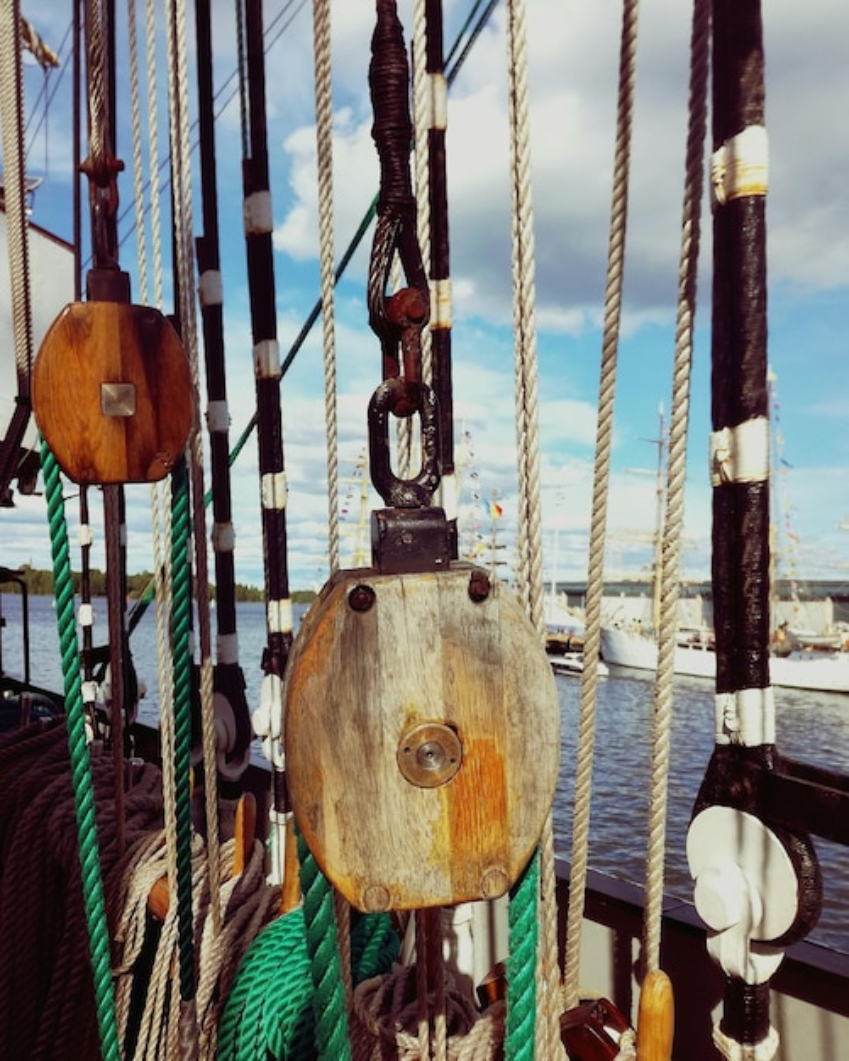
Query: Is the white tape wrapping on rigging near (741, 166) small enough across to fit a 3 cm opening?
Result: no
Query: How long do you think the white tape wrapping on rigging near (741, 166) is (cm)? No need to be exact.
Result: I'd guess 9 cm.
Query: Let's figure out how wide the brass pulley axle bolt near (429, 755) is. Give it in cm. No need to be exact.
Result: Close to 5 cm.
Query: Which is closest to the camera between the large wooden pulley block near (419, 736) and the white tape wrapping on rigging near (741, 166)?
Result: The large wooden pulley block is closest.
